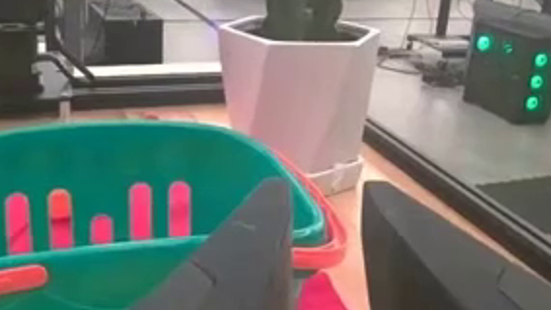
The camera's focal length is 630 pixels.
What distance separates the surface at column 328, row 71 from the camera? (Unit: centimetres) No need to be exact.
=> 52
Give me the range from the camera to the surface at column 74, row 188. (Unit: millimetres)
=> 419
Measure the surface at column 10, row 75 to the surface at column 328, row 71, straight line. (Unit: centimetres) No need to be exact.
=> 38
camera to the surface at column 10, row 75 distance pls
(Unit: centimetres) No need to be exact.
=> 69
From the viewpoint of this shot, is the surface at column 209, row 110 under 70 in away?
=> yep
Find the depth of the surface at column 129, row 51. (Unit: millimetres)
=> 2342
